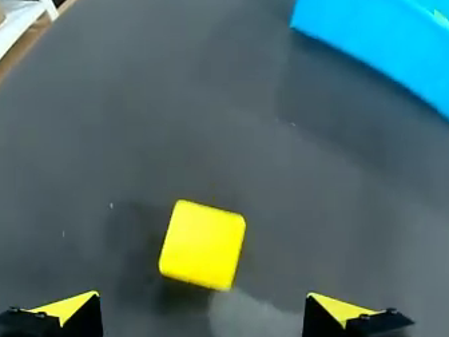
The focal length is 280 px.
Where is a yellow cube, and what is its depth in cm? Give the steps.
Pixel: (202, 246)
Endpoints: (193, 283), (212, 207)
Apparent size = √((212 − 193)² + (283 − 207)²) = 78 px
Actual size ≈ 3.3 cm
Depth = focal length × actual size / apparent size = 280 × 3.3 / 78 = 11.8 cm
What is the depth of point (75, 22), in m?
0.188
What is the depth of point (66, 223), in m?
0.145
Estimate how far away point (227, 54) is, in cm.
17.7
